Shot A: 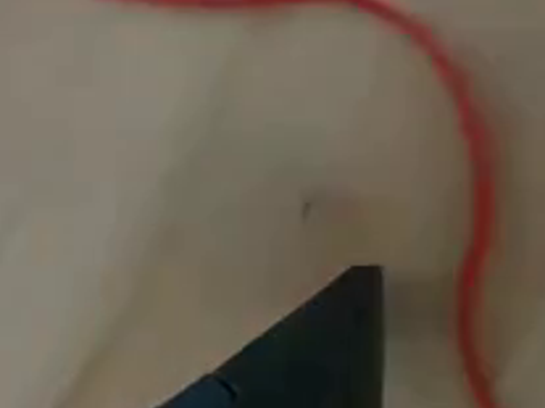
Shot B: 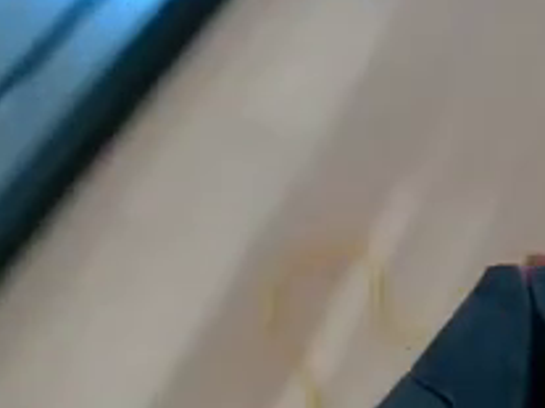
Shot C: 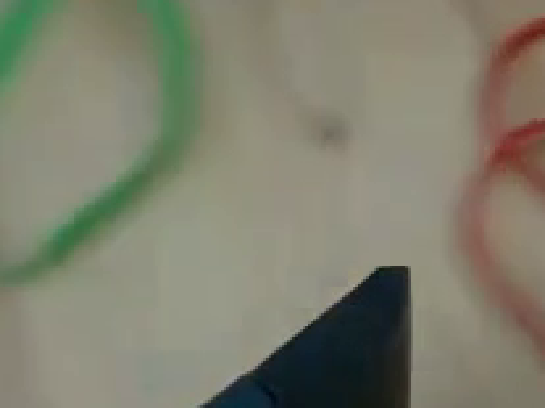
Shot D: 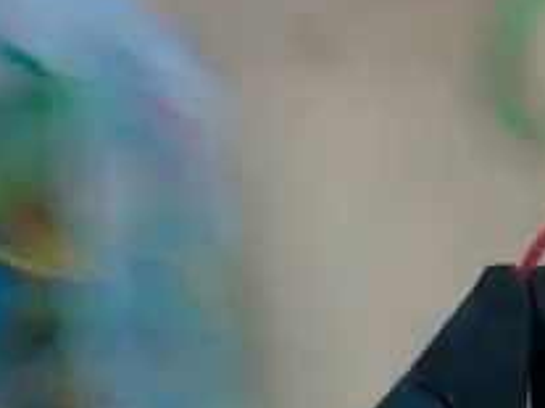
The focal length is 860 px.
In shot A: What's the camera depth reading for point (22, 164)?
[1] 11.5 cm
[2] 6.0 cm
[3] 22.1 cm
[1]
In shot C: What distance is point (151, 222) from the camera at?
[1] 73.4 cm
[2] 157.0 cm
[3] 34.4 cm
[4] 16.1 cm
[4]
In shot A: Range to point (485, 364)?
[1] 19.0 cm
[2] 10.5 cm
[2]
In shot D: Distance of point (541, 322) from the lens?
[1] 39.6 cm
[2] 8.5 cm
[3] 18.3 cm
[2]
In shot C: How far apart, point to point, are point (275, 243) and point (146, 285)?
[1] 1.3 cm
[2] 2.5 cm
[2]
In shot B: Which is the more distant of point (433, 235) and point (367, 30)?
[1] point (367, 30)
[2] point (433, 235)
[1]
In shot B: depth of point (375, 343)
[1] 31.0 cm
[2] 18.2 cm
[1]
